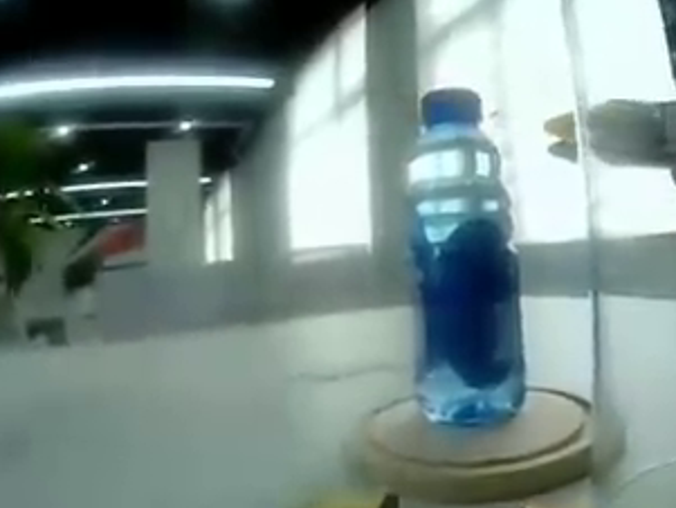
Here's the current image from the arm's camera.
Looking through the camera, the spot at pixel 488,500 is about 7.8 in away.
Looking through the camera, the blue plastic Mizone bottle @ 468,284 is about 10.2 in away.
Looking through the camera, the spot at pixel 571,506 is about 6.9 in away.
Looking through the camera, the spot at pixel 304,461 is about 11.1 in away.
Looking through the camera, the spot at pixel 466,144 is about 10.4 in away.
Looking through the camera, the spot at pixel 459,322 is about 10.4 in away.
